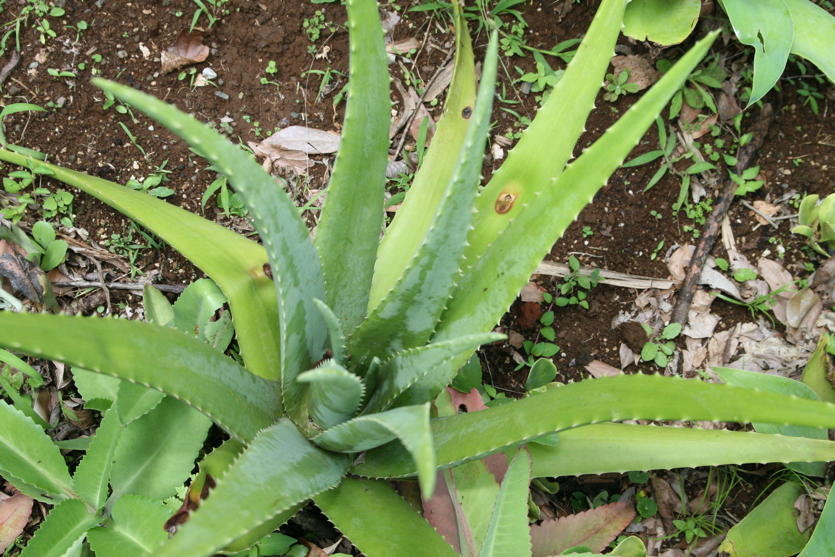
(1) Along the viewing direction, how far away is the dry brown fallen leaf near column 281, row 157? Roughly is fine.
Solution: ~79 cm
(2) camera to the curled dead leaf near column 185, row 50 distance pls
Roughly is fine.
Solution: ~78 cm
(3) Is the wooden stick near column 718, row 216 more distant from the camera than 40 cm?
Solution: yep
(4) Could you estimate how far point column 126, row 288 is from the camera? Roughly is fine.
Solution: ~73 cm
